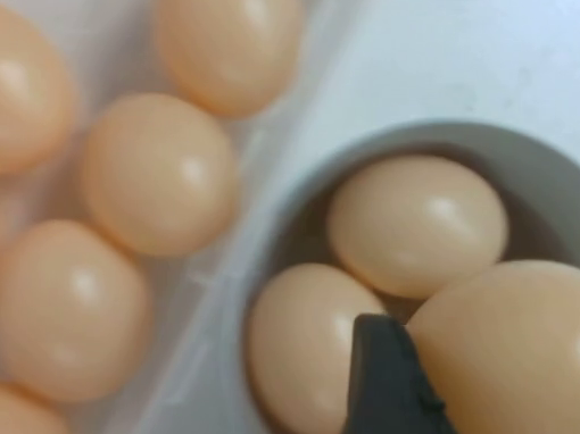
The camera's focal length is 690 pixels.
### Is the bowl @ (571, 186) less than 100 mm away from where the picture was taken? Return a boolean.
False

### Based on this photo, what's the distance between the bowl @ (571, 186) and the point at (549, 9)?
80 mm

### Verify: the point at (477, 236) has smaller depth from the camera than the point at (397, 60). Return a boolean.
True

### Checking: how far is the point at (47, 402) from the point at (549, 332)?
153 mm

